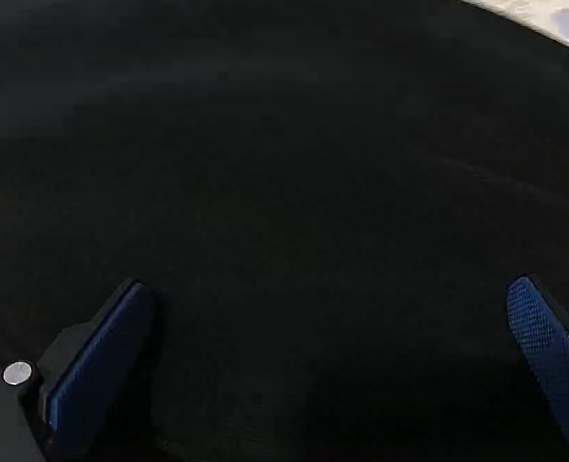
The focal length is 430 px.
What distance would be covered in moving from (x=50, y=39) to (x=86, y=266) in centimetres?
12.1

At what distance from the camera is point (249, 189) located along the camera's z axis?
127 mm

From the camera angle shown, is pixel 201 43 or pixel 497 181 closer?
pixel 497 181

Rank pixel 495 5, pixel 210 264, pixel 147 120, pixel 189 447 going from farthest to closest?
pixel 495 5 > pixel 147 120 > pixel 210 264 > pixel 189 447

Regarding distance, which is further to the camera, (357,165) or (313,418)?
(357,165)

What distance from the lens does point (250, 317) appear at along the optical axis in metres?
0.11

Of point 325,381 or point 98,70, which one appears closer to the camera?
point 325,381

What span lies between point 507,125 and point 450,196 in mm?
41

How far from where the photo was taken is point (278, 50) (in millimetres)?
153

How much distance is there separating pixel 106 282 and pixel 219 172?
0.05 metres

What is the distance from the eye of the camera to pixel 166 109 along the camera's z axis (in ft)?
0.46

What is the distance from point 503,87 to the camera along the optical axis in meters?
0.14

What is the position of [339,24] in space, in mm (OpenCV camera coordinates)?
(21, -83, 157)

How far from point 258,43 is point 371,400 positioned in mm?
132

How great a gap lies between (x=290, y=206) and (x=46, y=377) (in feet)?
0.27

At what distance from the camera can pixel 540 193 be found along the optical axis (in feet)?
0.40

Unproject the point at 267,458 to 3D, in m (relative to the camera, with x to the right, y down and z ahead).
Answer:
(-0.005, 0.058, 0.097)

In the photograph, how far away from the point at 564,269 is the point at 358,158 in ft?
0.25

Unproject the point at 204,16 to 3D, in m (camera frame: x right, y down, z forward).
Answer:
(-0.036, -0.089, 0.163)

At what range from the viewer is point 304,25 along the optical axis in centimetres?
15.7

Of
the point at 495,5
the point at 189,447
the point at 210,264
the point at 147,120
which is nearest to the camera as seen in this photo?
the point at 189,447

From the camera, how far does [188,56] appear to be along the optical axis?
15.4 centimetres

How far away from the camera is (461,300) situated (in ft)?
0.36
